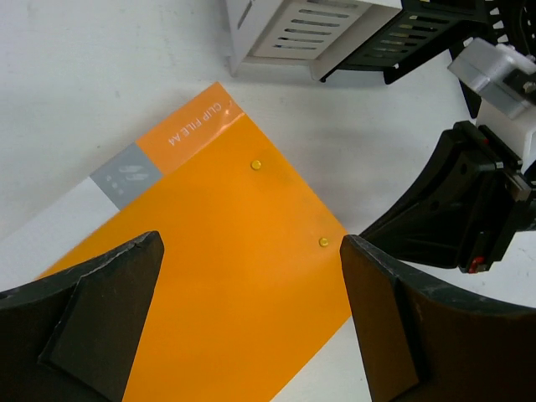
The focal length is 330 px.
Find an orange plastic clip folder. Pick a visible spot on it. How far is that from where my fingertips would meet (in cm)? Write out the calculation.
Where the fingertips would meet: at (249, 241), depth ≈ 14.9 cm
Orange plastic clip folder: at (249, 299), depth ≈ 25.9 cm
Forward = object depth − fingertip depth = 25.9 − 14.9 = 11.0 cm
Right of the fingertips ≈ -0.4 cm
Down from the fingertips ≈ 5.8 cm
Distance = √(forward² + right² + down²) = √(11.0² + (-0.4)² + 5.8²) = 12.4 cm
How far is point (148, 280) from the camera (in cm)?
13.6
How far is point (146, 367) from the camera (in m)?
0.235
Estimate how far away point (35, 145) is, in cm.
26.9
